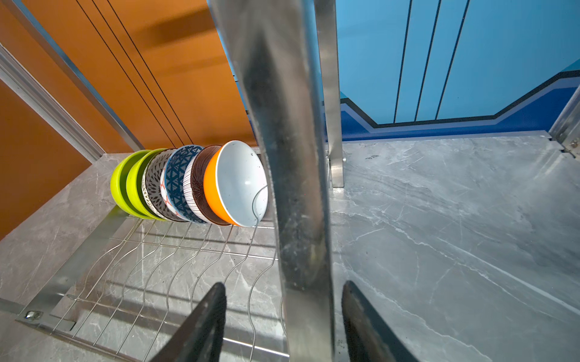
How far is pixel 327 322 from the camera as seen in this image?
0.251 feet

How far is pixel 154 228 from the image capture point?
0.395 meters

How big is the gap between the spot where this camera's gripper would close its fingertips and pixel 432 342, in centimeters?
20.7

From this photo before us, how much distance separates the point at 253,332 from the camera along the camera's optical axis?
0.241 m

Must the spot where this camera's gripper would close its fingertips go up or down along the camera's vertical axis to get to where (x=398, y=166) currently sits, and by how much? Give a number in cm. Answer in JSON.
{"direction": "up", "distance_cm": 6.9}

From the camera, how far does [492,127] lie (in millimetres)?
382

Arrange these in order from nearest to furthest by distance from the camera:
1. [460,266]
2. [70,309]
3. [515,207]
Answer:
[460,266]
[515,207]
[70,309]

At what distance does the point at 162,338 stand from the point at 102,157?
2.175 ft

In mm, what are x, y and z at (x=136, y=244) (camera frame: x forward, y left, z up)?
(378, 273, -118)

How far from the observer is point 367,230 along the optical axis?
0.294m

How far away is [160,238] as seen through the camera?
1.232 ft

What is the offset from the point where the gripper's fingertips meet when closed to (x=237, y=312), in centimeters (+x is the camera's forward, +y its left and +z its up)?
(16.5, 6.0, -11.1)

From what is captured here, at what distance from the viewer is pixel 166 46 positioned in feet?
1.386

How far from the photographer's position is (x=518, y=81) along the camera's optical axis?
33.0 cm

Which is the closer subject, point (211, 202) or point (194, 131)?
point (211, 202)

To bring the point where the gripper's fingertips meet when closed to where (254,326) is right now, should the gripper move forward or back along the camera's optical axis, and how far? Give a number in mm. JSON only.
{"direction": "forward", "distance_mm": 150}

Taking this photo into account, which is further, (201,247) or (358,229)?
(201,247)

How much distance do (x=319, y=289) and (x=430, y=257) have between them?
0.252 metres

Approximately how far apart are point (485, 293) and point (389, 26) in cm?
35.9

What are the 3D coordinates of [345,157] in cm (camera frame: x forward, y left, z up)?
(40.9, -12.4, 3.7)

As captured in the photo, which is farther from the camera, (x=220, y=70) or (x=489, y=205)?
(x=220, y=70)

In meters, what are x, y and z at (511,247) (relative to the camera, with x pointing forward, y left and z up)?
(0.239, -0.268, -0.078)

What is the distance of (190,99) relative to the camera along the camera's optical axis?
498 mm

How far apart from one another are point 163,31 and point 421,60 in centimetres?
48.6

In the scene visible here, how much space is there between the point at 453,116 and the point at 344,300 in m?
0.449

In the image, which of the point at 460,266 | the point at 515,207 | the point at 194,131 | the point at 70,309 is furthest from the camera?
the point at 194,131

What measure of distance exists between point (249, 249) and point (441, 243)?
0.263m
